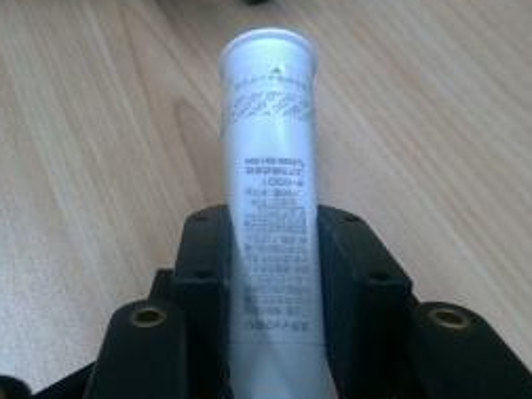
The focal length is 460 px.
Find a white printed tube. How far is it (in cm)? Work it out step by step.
Position in the image: (275, 214)
Opposite edges: (230, 223), (317, 217)
Apparent size = sqrt((317 - 230)^2 + (223 - 217)^2) = 87 px
True size: about 1.8 cm
Distance from the camera = focal length * true size / apparent size = 460 * 1.8 / 87 = 9.5 cm
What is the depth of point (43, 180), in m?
0.13
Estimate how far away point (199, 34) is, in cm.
16.3
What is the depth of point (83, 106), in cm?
14.5
